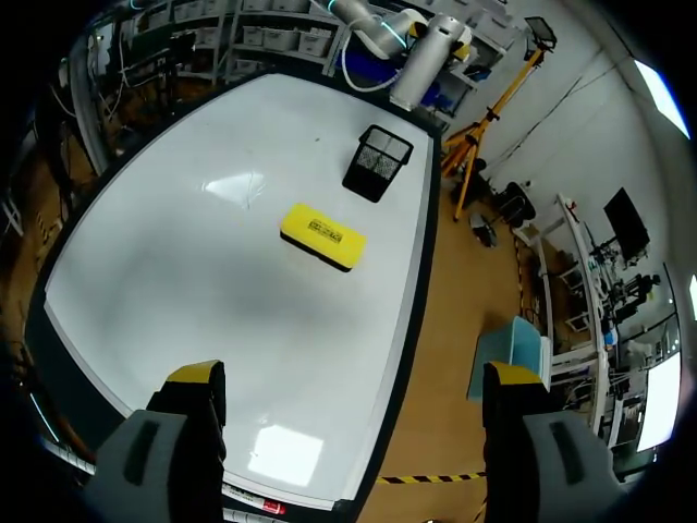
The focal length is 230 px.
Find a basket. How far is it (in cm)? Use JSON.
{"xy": [381, 155], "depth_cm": 30.1}
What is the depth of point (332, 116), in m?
0.48
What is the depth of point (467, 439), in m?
0.98
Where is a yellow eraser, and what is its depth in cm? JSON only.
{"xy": [308, 229], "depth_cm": 29.0}
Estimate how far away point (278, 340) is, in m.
0.24
